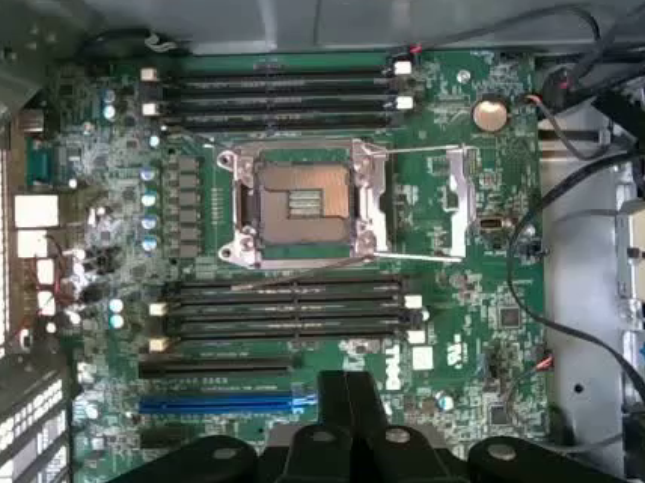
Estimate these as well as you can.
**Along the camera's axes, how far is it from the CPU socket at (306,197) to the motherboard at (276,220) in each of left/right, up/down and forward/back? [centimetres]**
1.8 to the left; 1.3 down; 0.1 back

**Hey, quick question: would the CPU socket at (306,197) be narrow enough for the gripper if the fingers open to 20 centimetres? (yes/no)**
Yes.

